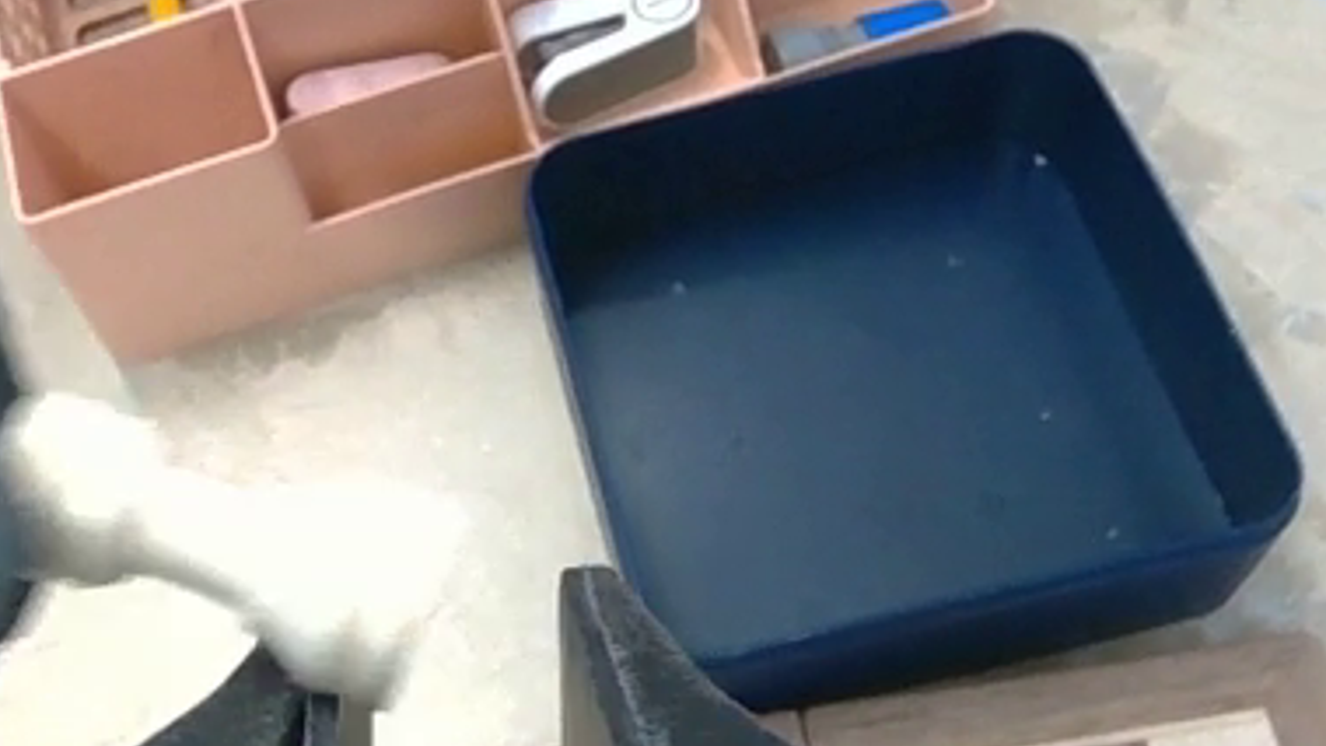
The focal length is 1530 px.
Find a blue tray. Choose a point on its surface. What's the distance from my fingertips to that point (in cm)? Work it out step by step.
Where the fingertips would meet: at (463, 593), depth ≈ 15.0 cm
Blue tray: at (939, 457), depth ≈ 48.0 cm
Ahead = object depth - fingertip depth = 48.0 - 15.0 = 33.0 cm
Right of the fingertips ≈ 14.7 cm
Down from the fingertips ≈ -0.9 cm
Straight-line distance = √(ahead² + right² + down²) = √(33.0² + 14.7² + (-0.9)²) = 36.1 cm
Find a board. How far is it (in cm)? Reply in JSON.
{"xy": [1229, 726], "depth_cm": 40.6}
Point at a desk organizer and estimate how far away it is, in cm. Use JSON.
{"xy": [218, 211], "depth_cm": 48.3}
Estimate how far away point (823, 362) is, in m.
0.501
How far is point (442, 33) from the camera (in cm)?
52.3
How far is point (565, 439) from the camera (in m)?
0.504
